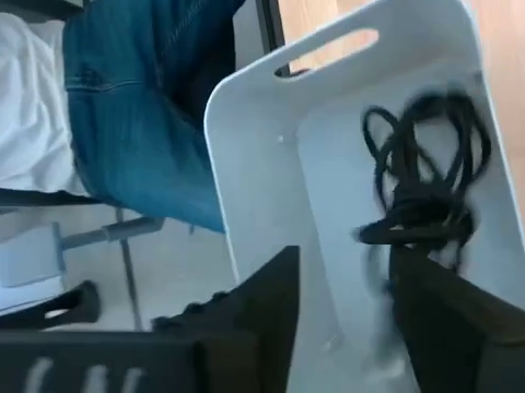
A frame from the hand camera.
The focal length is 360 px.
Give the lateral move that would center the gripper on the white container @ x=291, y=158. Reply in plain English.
The lateral shift required before the jaws line up with the white container is 0.023 metres to the left.
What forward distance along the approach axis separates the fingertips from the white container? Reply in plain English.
Moving straight along its axis, the tool tip reaches the level of the white container after 0.137 metres.
